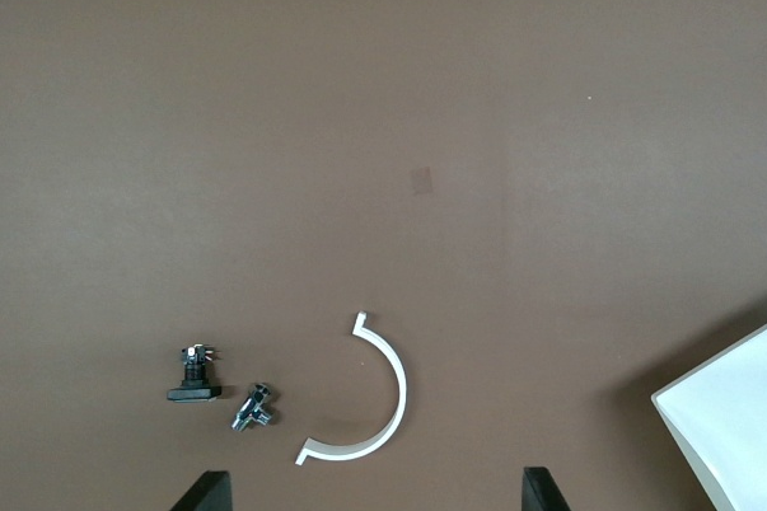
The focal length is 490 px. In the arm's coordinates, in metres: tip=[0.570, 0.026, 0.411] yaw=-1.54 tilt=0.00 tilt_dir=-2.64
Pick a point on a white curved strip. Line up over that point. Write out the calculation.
White curved strip: at (314, 448)
Going straight down, the gripper lands at: (402, 314)
Gap right in the image: about -0.107 m
Gap up in the image: about -0.156 m
Image right, in the arm's axes = (cos(yaw), sin(yaw)) = (cos(-1.54), sin(-1.54)) = (0.031, -1.000)
Image up, in the arm's axes = (-sin(yaw), cos(yaw)) = (1.000, 0.031)
Move = gap right * image right + gap up * image up = -0.107 * (0.031, -1.000) + (-0.156) * (1.000, 0.031) = (-0.159, 0.102) m
Goal = tip + move = (0.570, 0.026) + (-0.159, 0.102) = (0.411, 0.128) m
Distance to move = sqrt((-0.159)^2 + 0.102^2) = 0.189 m
Already lined up (within 0.02 m)? 0.189 >= 0.02, so no
